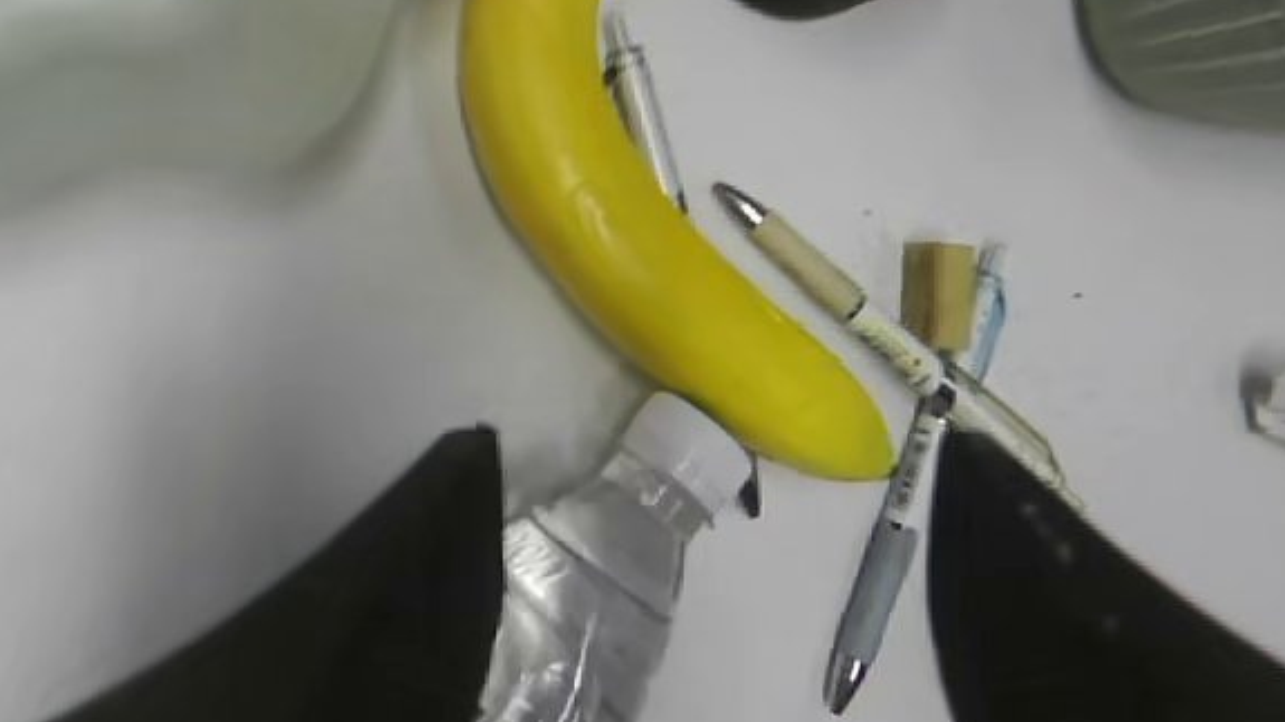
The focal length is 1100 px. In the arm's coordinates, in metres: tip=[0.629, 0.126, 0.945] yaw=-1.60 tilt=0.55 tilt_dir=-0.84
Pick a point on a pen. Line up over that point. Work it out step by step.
Pen: pixel (975, 410)
Going straight down, the gripper lands at: (430, 353)
Error right in the image ≈ 0.158 m
Error up in the image ≈ -0.021 m
Image right, in the arm's axes = (cos(yaw), sin(yaw)) = (cos(-1.60), sin(-1.60)) = (-0.029, -1.000)
Image up, in the arm's axes = (-sin(yaw), cos(yaw)) = (1.000, -0.029)
Move = error right · image right + error up · image up = 0.158 · (-0.029, -1.000) + (-0.021) · (1.000, -0.029) = (-0.026, -0.157) m
New position = tip + move = (0.629, 0.126) + (-0.026, -0.157) = (0.603, -0.031) m
Length of the move = √((-0.026)² + (-0.157)²) = 0.159 m
Lined up to begin with (within 0.02 m)? 0.159 ≥ 0.02, so no
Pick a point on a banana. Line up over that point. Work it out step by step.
Banana: pixel (564, 171)
Going straight down, the gripper lands at: (430, 353)
Error right in the image ≈ 0.026 m
Error up in the image ≈ 0.045 m
Image right, in the arm's axes = (cos(yaw), sin(yaw)) = (cos(-1.60), sin(-1.60)) = (-0.029, -1.000)
Image up, in the arm's axes = (-sin(yaw), cos(yaw)) = (1.000, -0.029)
Move = error right · image right + error up · image up = 0.026 · (-0.029, -1.000) + 0.045 · (1.000, -0.029) = (0.044, -0.027) m
New position = tip + move = (0.629, 0.126) + (0.044, -0.027) = (0.673, 0.099) m
Length of the move = √(0.044² + (-0.027)²) = 0.052 m
Lined up to begin with (within 0.02 m)? 0.052 ≥ 0.02, so no
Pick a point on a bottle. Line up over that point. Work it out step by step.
Bottle: pixel (593, 557)
Going straight down, the gripper lands at: (430, 353)
Error right in the image ≈ 0.031 m
Error up in the image ≈ -0.044 m
Image right, in the arm's axes = (cos(yaw), sin(yaw)) = (cos(-1.60), sin(-1.60)) = (-0.029, -1.000)
Image up, in the arm's axes = (-sin(yaw), cos(yaw)) = (1.000, -0.029)
Move = error right · image right + error up · image up = 0.031 · (-0.029, -1.000) + (-0.044) · (1.000, -0.029) = (-0.045, -0.030) m
New position = tip + move = (0.629, 0.126) + (-0.045, -0.030) = (0.584, 0.096) m
Length of the move = √((-0.045)² + (-0.030)²) = 0.054 m
Lined up to begin with (within 0.02 m)? 0.054 ≥ 0.02, so no
